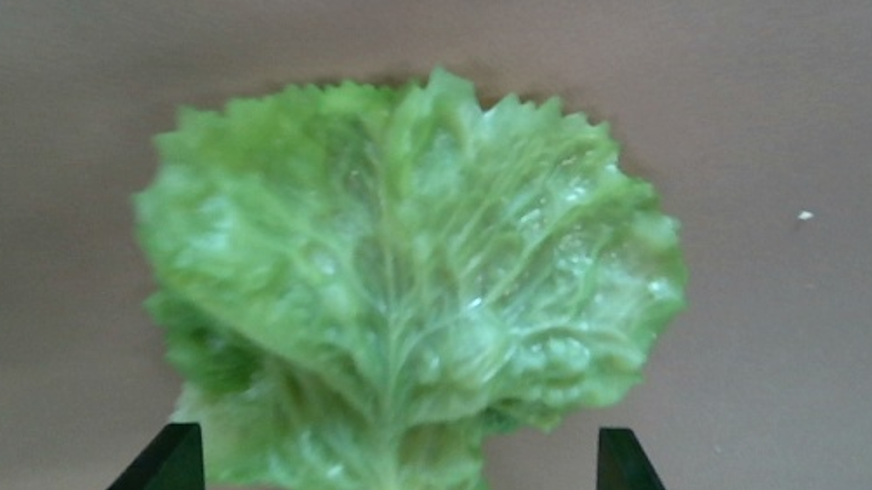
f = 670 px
Estimate depth: the lettuce leaf at pixel x=405, y=273.
Answer:
13.6cm
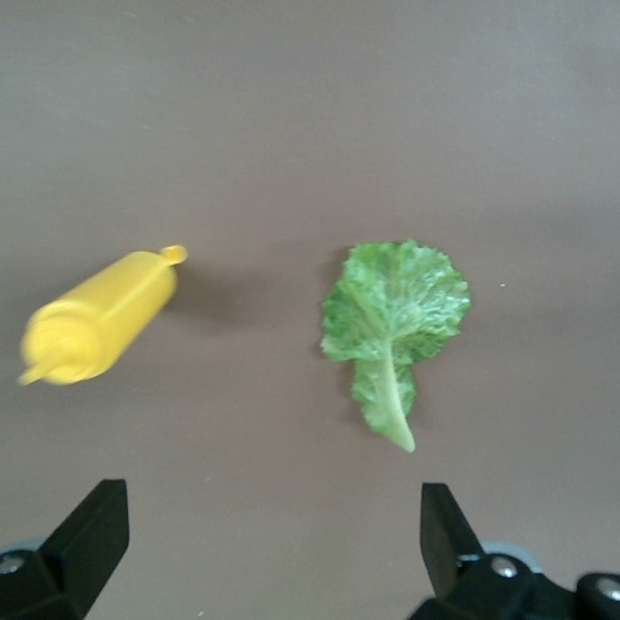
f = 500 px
Estimate depth: the bottle at pixel x=78, y=335.
Answer:
25.9cm
